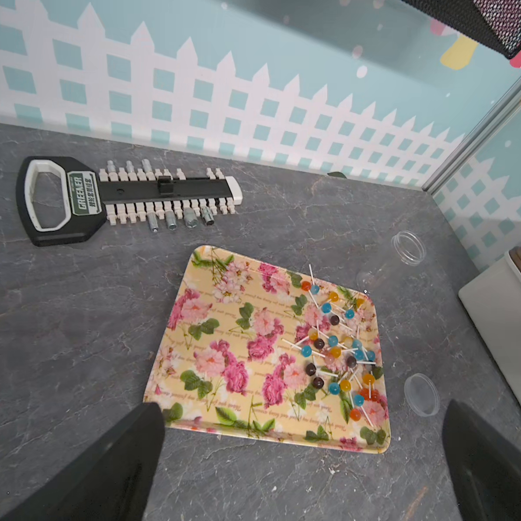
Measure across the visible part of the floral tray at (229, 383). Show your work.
Real size ≈ 29.6 cm
Opposite edges: (167, 328), (385, 396)
Size in pixels = √((385 - 167)² + (396 - 328)²) = 228 px
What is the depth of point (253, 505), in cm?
28.8
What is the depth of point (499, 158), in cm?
73.2
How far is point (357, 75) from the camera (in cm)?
55.1
